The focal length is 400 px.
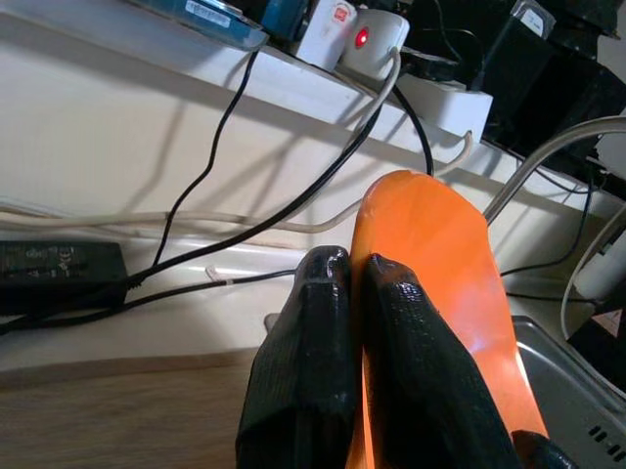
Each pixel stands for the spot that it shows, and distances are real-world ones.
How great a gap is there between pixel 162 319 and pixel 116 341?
0.153ft

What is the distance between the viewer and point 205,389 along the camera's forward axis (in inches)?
12.31

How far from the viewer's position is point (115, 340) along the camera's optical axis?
0.322 m

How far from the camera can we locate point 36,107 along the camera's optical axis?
29.0 centimetres

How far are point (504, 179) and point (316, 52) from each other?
0.986 ft

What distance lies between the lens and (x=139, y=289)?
0.372 m

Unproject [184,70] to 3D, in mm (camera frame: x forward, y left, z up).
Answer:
(293, 98, 123)

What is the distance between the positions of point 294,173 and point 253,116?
0.079m

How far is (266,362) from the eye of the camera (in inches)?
2.59

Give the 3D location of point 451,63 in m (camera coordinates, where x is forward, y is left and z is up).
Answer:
(0.419, -0.145, 0.185)

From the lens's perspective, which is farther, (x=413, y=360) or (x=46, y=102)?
(x=46, y=102)

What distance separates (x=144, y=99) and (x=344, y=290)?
30.5cm

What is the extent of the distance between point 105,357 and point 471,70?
0.460m

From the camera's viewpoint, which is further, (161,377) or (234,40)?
(161,377)

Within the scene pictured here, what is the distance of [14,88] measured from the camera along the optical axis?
0.278 metres

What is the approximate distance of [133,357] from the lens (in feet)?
1.037

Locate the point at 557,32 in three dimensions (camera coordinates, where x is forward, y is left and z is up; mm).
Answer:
(586, -361, 305)

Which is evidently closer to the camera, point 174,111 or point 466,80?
point 174,111

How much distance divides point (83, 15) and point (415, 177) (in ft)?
0.816

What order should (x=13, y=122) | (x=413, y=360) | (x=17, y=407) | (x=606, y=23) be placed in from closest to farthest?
(x=413, y=360), (x=17, y=407), (x=13, y=122), (x=606, y=23)

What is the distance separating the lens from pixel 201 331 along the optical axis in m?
0.369

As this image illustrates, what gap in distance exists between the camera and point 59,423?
25.0 cm

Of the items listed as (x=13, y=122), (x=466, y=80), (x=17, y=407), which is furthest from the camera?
(x=466, y=80)
